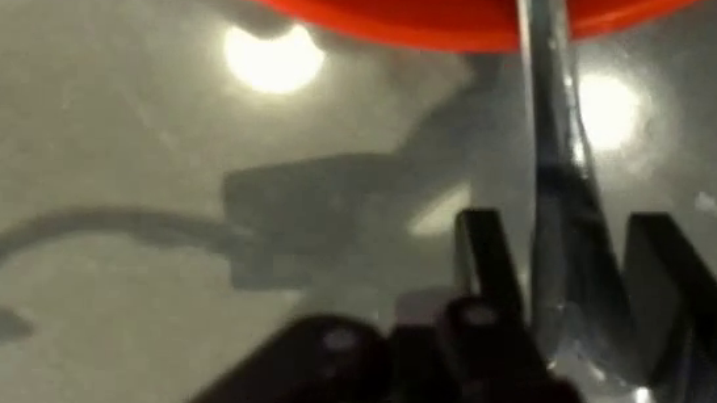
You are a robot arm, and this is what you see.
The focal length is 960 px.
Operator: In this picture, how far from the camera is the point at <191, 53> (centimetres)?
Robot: 18.8 centimetres
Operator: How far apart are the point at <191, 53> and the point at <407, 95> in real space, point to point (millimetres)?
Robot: 44 millimetres
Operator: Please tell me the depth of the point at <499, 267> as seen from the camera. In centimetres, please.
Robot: 14.4 centimetres
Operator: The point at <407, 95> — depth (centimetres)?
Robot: 19.8 centimetres
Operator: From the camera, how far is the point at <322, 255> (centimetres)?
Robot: 21.6 centimetres
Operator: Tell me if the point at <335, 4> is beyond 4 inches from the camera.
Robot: yep
